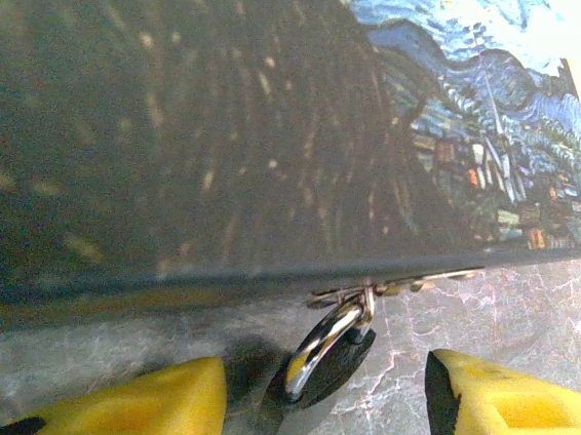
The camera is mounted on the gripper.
Operator: In the left-right direction, how far is the tiny silvery-grey metal padlock from the fingers, in inches? Tell me briefly.
Robot: 0.2 inches to the left, approximately.
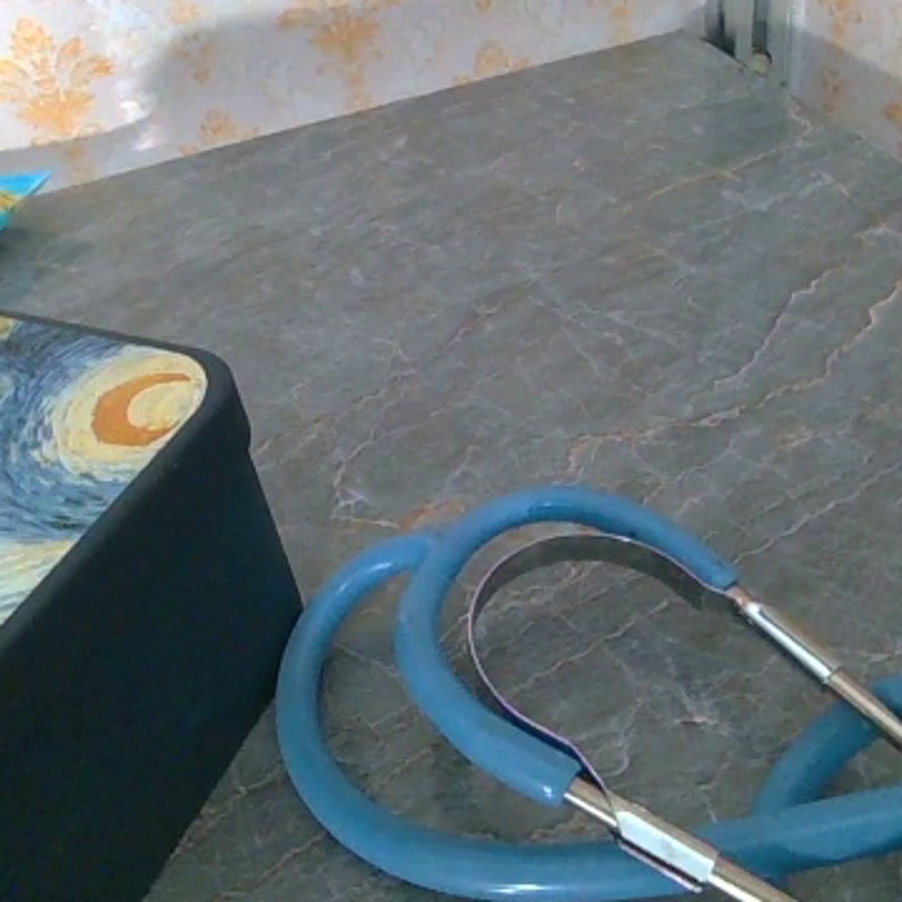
Operator: In the left-right direction, how far is the blue stethoscope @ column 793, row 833 from the fingers, in inches? Tell me briefly.
Robot: 2.3 inches to the right, approximately.
